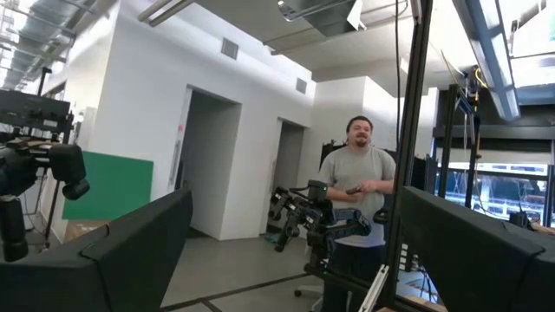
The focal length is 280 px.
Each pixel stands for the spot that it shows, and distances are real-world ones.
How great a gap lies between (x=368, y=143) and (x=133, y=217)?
5.412 ft

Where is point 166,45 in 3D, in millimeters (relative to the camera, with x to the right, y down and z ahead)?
(-1359, -1360, 3461)

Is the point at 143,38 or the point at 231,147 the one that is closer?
the point at 143,38

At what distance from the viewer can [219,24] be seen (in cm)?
389.9

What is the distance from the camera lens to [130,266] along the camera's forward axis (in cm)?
6.8

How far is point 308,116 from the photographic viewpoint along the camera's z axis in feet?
16.166

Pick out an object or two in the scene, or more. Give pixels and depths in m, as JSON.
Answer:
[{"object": "grey shirt", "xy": [357, 165], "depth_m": 1.587}]

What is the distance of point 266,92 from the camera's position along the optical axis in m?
4.406

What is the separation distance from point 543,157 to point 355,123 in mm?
3675

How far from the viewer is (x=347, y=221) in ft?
3.259

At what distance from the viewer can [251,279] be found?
9.427 feet

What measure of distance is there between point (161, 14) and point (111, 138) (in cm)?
152.6

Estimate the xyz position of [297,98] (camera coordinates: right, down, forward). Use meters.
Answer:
(0.341, -0.972, 4.796)

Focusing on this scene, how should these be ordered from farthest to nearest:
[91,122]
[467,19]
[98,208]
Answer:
1. [91,122]
2. [467,19]
3. [98,208]

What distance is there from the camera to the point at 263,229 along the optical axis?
4.455 meters

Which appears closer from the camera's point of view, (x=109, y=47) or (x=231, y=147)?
(x=109, y=47)

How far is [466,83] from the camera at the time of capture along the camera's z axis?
3.940m
